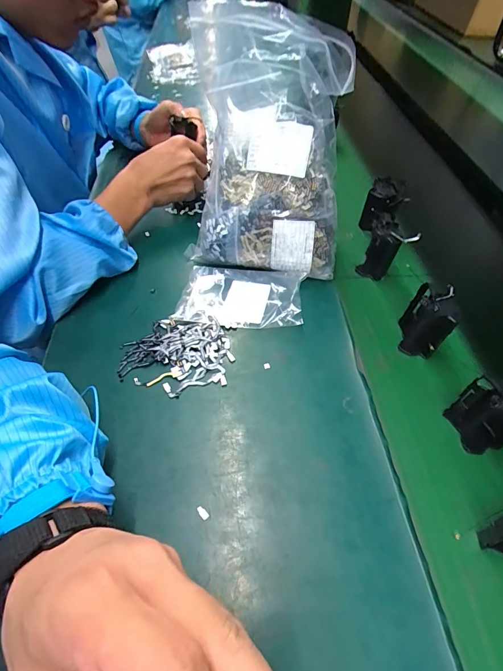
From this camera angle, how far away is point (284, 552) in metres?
0.280

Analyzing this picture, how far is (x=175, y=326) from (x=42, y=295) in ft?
0.488

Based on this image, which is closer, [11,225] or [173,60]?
[11,225]

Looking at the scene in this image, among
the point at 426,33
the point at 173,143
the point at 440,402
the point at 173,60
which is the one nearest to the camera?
the point at 440,402

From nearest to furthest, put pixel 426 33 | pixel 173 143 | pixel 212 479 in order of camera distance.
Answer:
pixel 212 479 → pixel 173 143 → pixel 426 33

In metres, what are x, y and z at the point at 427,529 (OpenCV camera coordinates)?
(0.142, 0.156, 0.291)

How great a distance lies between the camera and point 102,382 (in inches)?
14.86

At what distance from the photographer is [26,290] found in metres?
0.377

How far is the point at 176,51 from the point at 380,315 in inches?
34.46

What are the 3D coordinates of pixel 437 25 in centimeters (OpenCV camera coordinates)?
(62.9, -104.5, 121.8)

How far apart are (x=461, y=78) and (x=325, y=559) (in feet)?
4.870

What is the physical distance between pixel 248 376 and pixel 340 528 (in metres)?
0.161

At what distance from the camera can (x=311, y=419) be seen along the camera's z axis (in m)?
0.345

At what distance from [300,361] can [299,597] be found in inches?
8.06

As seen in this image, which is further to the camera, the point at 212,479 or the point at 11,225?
the point at 11,225

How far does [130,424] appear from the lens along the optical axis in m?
0.349

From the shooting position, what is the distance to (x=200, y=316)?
16.42 inches

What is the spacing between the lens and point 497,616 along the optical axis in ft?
0.872

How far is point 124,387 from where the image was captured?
1.228 feet

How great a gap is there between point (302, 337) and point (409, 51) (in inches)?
65.48

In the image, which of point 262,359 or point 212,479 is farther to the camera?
point 262,359

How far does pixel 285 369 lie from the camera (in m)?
0.383

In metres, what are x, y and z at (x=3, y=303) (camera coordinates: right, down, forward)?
(-0.251, -0.032, 0.366)
